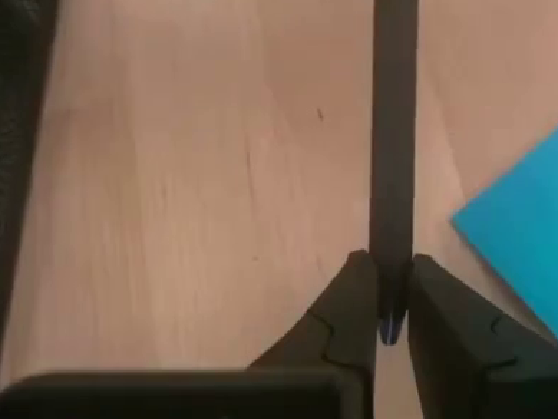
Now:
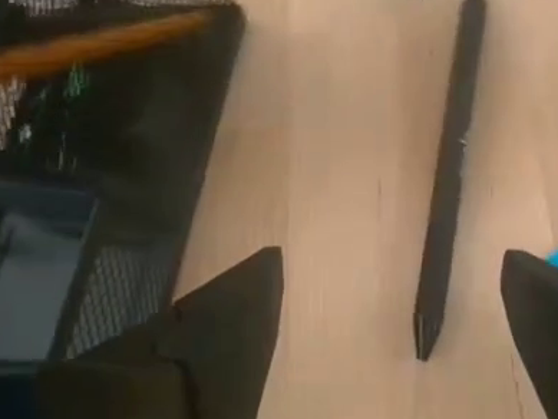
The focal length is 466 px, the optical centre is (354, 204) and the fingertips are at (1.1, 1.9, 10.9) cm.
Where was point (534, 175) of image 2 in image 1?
[435, 121]
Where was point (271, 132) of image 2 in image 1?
[109, 106]
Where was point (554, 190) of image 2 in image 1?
[459, 133]
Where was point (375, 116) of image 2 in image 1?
[233, 70]
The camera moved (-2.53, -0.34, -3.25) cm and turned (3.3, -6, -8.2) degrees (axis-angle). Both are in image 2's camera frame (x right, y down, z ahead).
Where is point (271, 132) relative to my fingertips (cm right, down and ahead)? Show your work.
Same point in image 1: (109, 106)
Lens distortion: small
With the camera's turn undone = (109, 106) rotated by (-3.3, 6, 8.2) degrees = (184, 109)
Parallax in x = 184 - 271 = -87 px
Pixels from centre = 184 - 354 = -170 px
Depth = (focal length · move right - pixels from centre · move ahead) / parallax = (466 · (-2.53) - (-170) · (-3.25)) / (-87) = (-1178.98 - 552.5) / (-87) = -1731.48 / (-87) = 19.9 cm
Right of the camera = (x - centre x) · depth / focal length = (271 - 354) · 19.9 / 466 = -3.5 cm
Down from the camera = (y - centre y) · depth / focal length = (132 - 204) · 19.9 / 466 = -3.1 cm
Offset = (right, down, depth) - fingertips = (-3.5, -3.1, 19.9) - (1.1, 1.9, 10.9) = (-4.6, -5.0, 9.0) cm
Between the fingers? no
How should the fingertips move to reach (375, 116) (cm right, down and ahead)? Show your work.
Same point in image 1: (233, 70)
Lens distortion: small
With the camera's turn undone = (233, 70) rotated by (-3.3, 6, 8.2) degrees = (303, 89)
Parallax in x = 303 - 375 = -72 px
Pixels from centre = 303 - 354 = -51 px
Depth = (focal length · move right - pixels from centre · move ahead) / parallax = (466 · (-2.53) - (-51) · (-3.25)) / (-72) = (-1178.98 - 165.75) / (-72) = -1344.73 / (-72) = 18.7 cm
Right of the camera = (x - centre x) · depth / focal length = (375 - 354) · 18.7 / 466 = 0.8 cm
Down from the camera = (y - centre y) · depth / focal length = (116 - 204) · 18.7 / 466 = -3.5 cm
Offset = (right, down, depth) - fingertips = (0.8, -3.5, 18.7) - (1.1, 1.9, 10.9) = (-0.3, -5.4, 7.8) cm
Between the fingers? no
